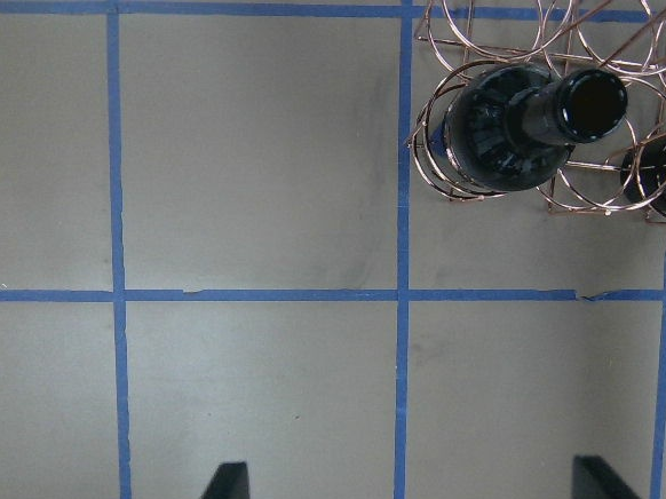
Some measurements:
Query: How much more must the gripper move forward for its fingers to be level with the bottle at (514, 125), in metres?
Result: 0.111 m
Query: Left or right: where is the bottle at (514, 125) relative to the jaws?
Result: Right
